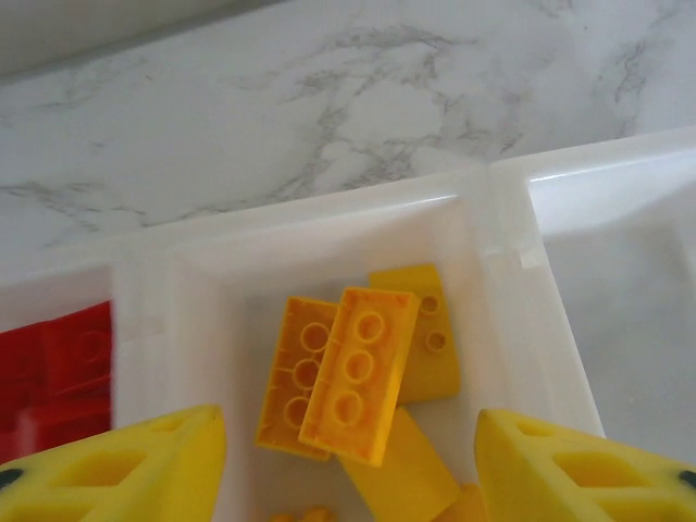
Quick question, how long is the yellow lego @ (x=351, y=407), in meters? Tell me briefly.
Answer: Around 0.063 meters, longest side.
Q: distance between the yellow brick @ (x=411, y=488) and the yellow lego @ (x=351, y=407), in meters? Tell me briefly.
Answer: It's about 0.037 meters.
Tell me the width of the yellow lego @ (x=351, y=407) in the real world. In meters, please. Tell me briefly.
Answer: roughly 0.031 meters
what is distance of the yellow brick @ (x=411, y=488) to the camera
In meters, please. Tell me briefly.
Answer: Depth: 0.158 meters.
